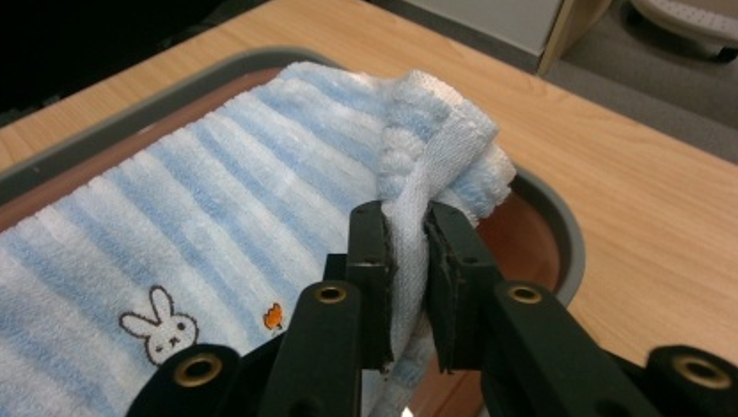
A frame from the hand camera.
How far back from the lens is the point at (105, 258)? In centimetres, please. 13.2 cm
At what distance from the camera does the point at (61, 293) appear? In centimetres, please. 12.1 cm
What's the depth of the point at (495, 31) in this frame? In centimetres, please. 128.2 cm
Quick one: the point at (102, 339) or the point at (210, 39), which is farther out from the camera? the point at (210, 39)
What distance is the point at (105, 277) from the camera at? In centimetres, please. 12.9 cm
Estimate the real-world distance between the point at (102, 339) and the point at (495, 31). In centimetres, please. 141.7 cm
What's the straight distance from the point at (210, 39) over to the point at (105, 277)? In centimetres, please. 31.5 cm
